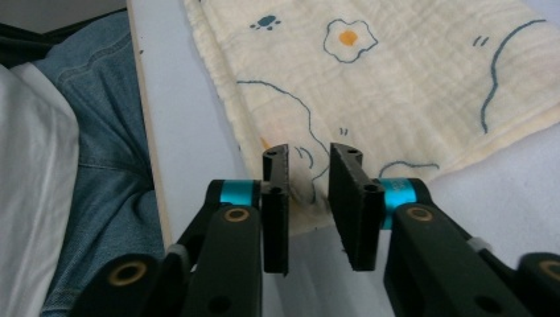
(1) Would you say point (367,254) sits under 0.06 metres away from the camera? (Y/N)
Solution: N.
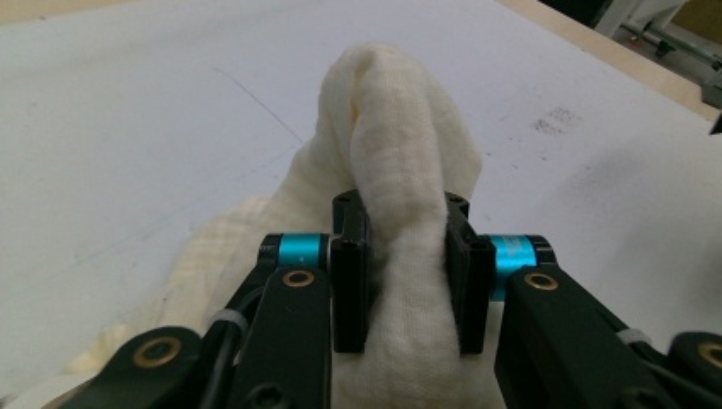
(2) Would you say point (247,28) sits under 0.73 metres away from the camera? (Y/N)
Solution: Y.
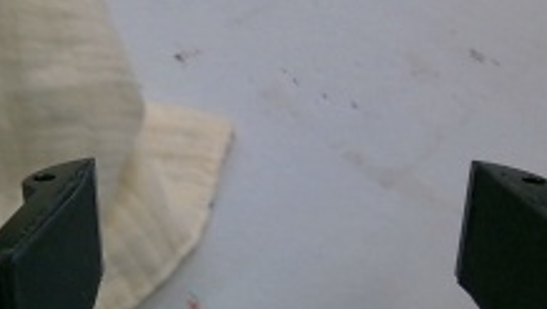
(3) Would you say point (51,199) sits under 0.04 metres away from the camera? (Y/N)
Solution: N.
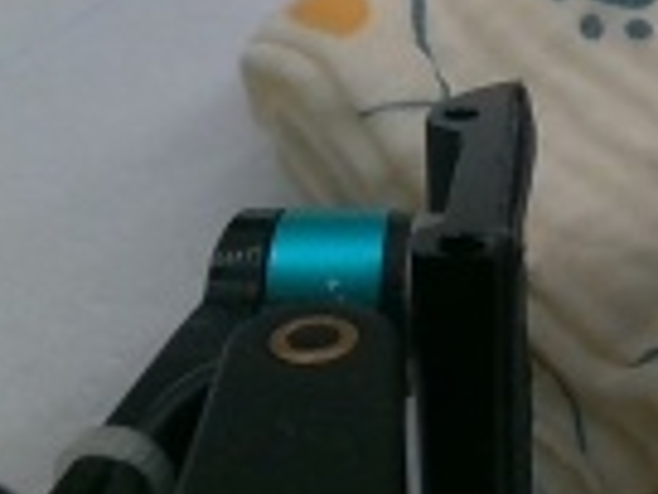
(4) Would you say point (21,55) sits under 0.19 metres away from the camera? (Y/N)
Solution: Y.
